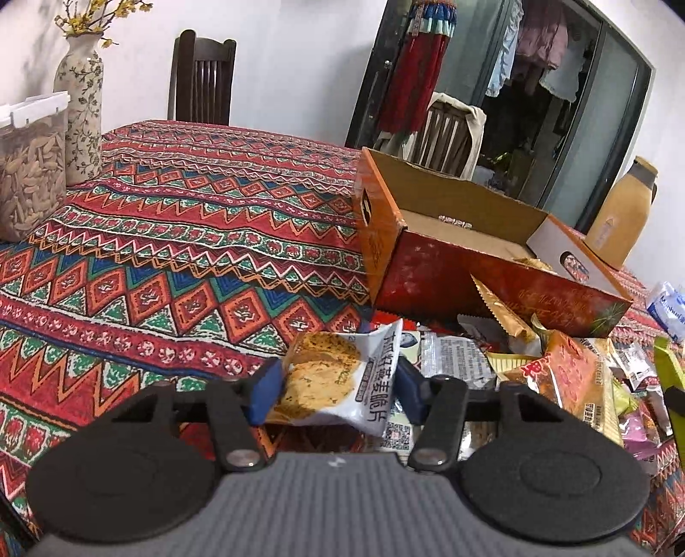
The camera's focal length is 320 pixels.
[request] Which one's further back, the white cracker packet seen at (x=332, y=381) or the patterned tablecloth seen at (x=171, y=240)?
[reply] The patterned tablecloth
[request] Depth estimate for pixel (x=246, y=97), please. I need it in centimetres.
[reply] About 134.6 cm
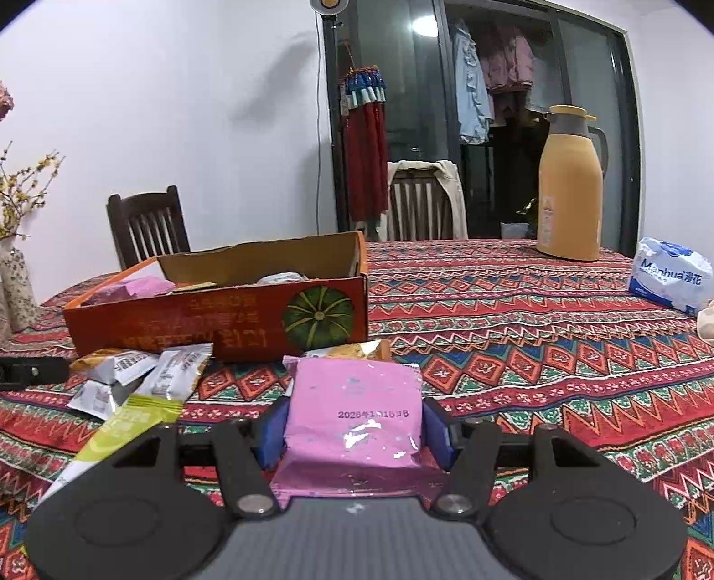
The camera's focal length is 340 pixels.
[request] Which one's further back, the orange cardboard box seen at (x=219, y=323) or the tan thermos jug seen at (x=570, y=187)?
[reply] The tan thermos jug
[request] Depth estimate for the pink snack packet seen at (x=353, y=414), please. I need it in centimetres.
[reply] About 12.5 cm
